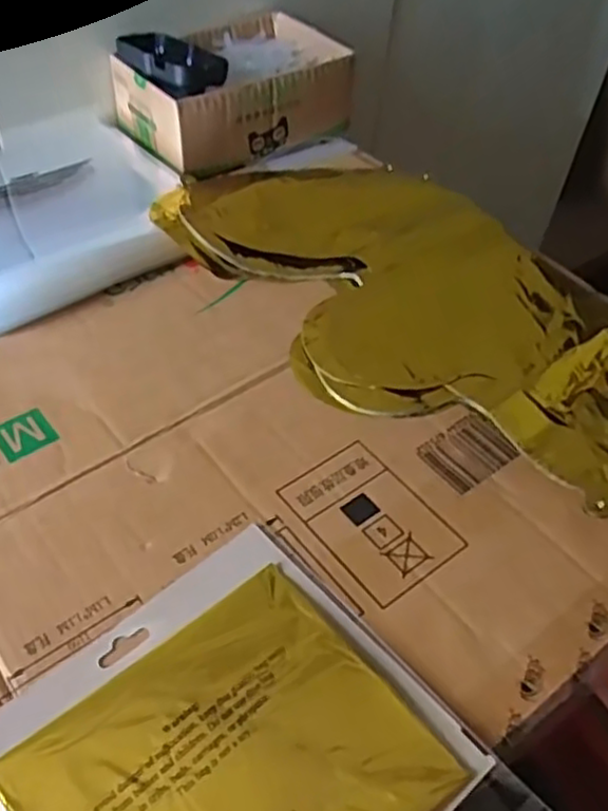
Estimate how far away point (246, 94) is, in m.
0.636
